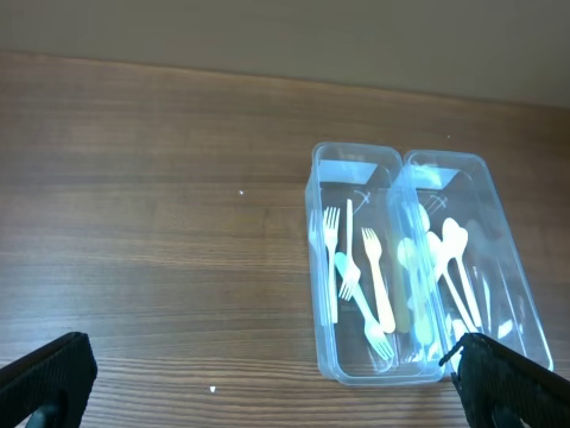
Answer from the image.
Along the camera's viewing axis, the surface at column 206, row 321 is 50.0 cm out.
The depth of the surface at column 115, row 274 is 50.9 cm.
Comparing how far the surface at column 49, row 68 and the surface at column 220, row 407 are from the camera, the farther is the surface at column 49, row 68.
